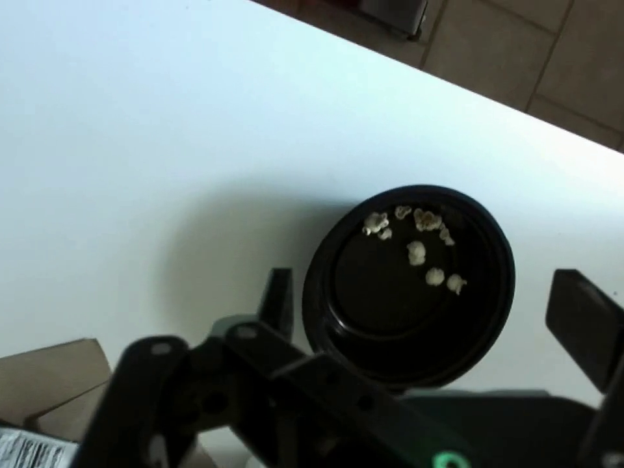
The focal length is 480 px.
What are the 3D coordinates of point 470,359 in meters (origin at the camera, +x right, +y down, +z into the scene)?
(0.136, 0.107, 0.402)

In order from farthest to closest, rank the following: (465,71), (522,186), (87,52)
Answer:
(465,71)
(522,186)
(87,52)

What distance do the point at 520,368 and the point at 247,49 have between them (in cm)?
40.2

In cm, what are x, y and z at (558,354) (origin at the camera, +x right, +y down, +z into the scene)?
(25.6, 12.5, 48.7)

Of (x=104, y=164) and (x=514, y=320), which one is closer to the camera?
(x=104, y=164)

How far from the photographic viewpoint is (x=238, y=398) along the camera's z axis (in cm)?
11.7

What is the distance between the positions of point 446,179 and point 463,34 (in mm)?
808

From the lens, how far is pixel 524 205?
17.05 inches

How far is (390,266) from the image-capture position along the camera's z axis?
16.53 inches

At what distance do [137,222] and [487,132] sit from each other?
30.2 cm

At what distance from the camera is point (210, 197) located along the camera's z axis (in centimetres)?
38.5

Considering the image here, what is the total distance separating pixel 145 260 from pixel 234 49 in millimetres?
179

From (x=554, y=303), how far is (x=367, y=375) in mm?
267

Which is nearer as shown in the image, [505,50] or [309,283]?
[309,283]

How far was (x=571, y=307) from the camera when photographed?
142 mm

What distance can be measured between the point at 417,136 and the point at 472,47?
818 mm

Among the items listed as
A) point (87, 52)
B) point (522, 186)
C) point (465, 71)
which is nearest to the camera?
point (87, 52)

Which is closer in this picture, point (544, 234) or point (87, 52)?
point (87, 52)

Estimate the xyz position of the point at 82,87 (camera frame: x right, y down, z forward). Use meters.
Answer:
(-0.164, -0.105, 0.350)

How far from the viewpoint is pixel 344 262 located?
41.0 centimetres

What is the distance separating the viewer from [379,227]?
0.396 metres

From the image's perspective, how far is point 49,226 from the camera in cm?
36.9

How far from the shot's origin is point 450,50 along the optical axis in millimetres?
1079
